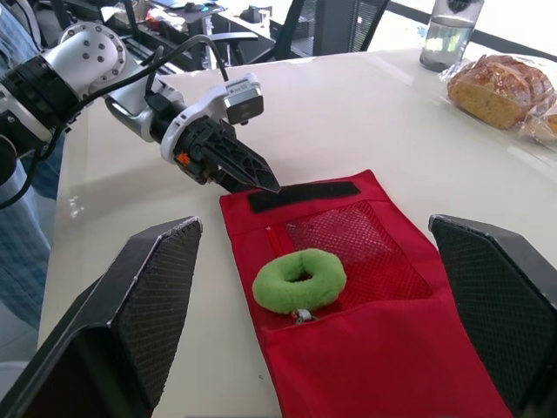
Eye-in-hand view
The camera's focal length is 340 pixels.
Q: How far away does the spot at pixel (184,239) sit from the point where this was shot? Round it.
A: 4 inches, roughly.
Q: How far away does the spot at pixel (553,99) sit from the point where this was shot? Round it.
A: 19 inches, roughly.
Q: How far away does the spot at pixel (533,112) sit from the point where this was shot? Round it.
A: 19 inches, roughly.
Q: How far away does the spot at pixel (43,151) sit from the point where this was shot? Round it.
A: 15 inches, roughly.
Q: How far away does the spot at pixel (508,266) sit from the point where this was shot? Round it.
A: 3 inches, roughly.
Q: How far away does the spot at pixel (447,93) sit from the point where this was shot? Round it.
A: 23 inches, roughly.
